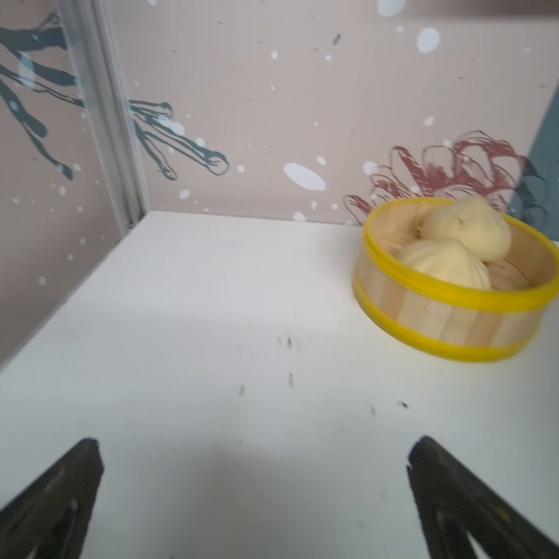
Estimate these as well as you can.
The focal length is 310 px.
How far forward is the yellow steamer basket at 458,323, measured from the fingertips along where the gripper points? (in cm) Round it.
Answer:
~14 cm
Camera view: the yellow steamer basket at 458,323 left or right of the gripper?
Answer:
Right
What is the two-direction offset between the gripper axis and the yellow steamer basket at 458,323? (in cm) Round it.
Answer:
16 cm right and 5 cm down
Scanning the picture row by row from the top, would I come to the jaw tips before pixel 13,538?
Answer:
Yes
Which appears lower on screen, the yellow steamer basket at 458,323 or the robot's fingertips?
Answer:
The robot's fingertips
